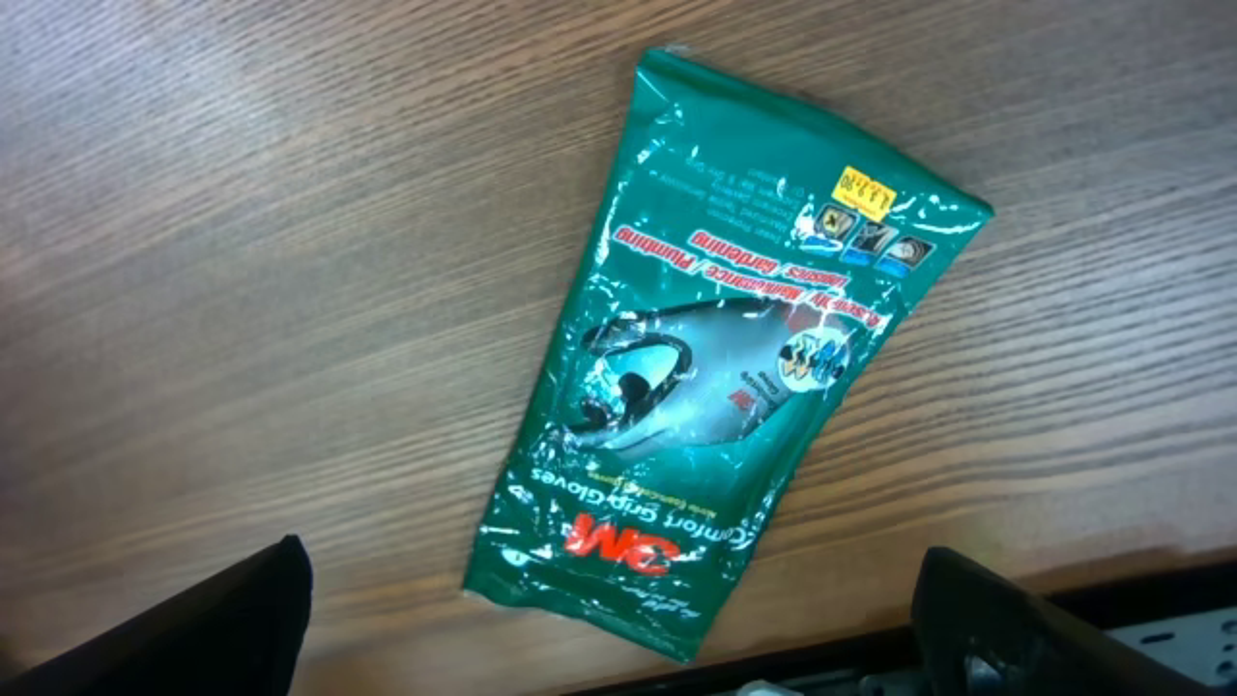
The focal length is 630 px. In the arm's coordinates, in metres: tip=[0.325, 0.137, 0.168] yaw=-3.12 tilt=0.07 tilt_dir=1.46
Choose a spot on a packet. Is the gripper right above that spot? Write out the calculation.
Packet: pixel (779, 232)
Spot straight below the gripper: (619, 231)
Gap right in the image ~ 0.060 m
Gap up in the image ~ 0.001 m
Image right, in the arm's axes = (cos(yaw), sin(yaw)) = (cos(-3.12), sin(-3.12)) = (-1.000, -0.022)
Image up, in the arm's axes = (-sin(yaw), cos(yaw)) = (0.022, -1.000)
Move = gap right * image right + gap up * image up = 0.060 * (-1.000, -0.022) + 0.001 * (0.022, -1.000) = (-0.060, -0.002) m
Target = tip + move = (0.325, 0.137) + (-0.060, -0.002) = (0.265, 0.135) m
Distance to move = sqrt((-0.060)**2 + (-0.002)**2) = 0.060 m
Lined up (within 0.02 m)? 0.060 >= 0.02, so no
